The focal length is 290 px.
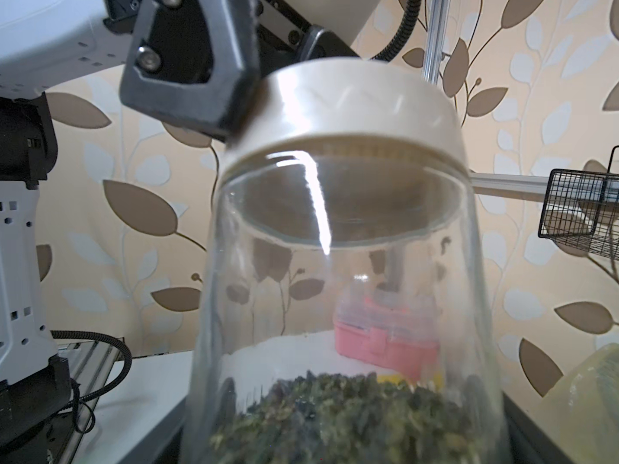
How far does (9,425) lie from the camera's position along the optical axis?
0.35m

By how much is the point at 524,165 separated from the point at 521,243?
0.499ft

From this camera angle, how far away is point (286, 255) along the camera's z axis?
0.248 ft

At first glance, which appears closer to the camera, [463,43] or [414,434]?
[414,434]

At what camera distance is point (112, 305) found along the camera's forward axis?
28.62 inches

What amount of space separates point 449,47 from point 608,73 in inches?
17.12

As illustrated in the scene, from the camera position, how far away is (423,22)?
0.80m

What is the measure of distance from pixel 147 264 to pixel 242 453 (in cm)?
75.3

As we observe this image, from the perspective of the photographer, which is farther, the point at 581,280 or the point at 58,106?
the point at 58,106

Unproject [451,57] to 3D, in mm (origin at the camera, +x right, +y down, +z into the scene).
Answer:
(397, -453, 767)

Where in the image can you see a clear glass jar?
(340, 291)

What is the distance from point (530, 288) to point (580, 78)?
0.38m

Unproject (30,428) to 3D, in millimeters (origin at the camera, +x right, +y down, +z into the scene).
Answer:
(-309, 206, 368)

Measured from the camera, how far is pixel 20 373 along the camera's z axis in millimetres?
361

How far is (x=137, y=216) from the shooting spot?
69.7 centimetres

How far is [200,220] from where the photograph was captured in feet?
2.40

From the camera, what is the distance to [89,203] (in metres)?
0.67

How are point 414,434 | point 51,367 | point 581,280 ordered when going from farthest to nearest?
point 581,280 → point 51,367 → point 414,434
